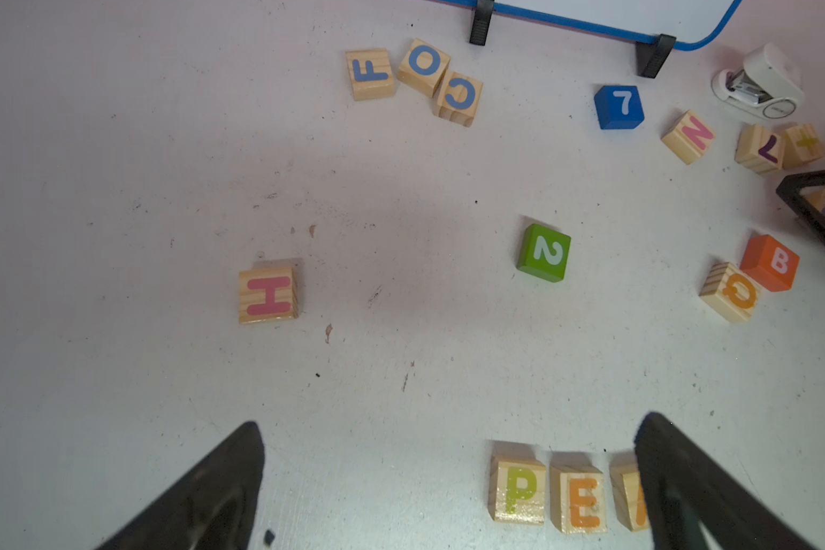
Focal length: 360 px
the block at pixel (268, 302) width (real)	0.03 m
